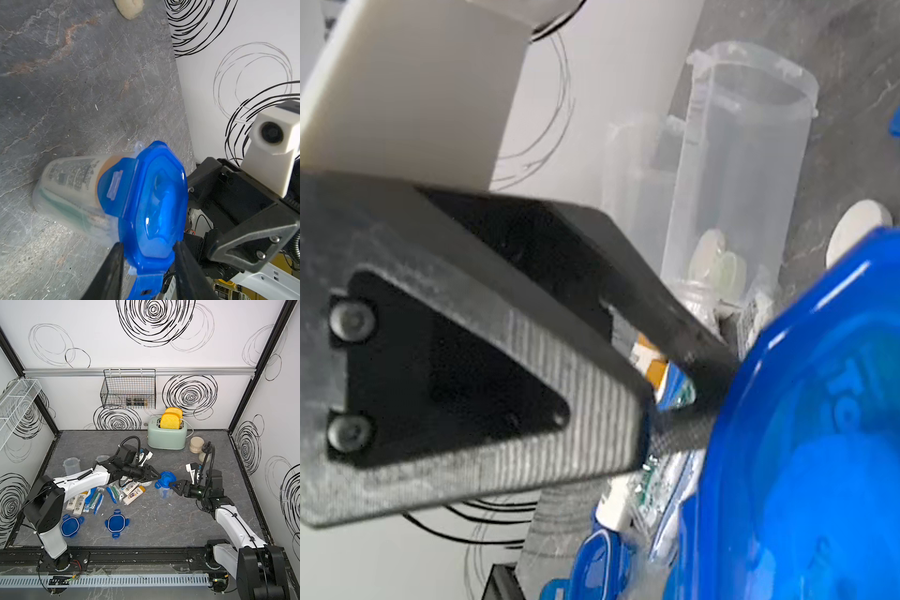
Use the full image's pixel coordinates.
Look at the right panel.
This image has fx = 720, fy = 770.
### In this photo, does the point at (389, 138) lie less than 10 inches from the point the shot was taken from? True or false?
True

### In this photo, does the point at (698, 589) lie less than 4 inches from the point the shot was taken from? True or false?
False

### In this photo, does the point at (864, 353) lie less than 2 inches from the point the shot was taken from? True or false?
False

